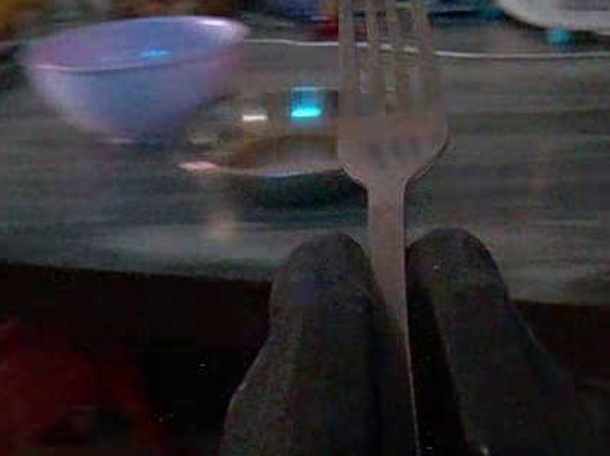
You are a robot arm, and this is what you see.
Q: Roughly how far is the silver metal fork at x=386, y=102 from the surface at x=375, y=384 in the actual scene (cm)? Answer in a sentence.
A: The silver metal fork at x=386, y=102 and the surface at x=375, y=384 sit about 7.5 cm from each other.
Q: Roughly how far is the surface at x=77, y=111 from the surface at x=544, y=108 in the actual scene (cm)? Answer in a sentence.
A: The surface at x=77, y=111 and the surface at x=544, y=108 sit about 28.3 cm from each other.
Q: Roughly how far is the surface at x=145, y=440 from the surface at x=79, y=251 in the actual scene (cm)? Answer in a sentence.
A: The surface at x=145, y=440 and the surface at x=79, y=251 sit about 68.1 cm from each other.
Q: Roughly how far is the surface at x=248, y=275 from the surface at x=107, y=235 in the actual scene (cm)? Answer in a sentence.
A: The surface at x=248, y=275 and the surface at x=107, y=235 sit about 7.5 cm from each other.
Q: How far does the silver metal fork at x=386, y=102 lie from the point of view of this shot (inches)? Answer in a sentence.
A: The silver metal fork at x=386, y=102 is at a depth of 4.9 in.
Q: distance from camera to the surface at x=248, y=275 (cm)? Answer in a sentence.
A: Relative to the camera, the surface at x=248, y=275 sits at a depth of 24.6 cm.
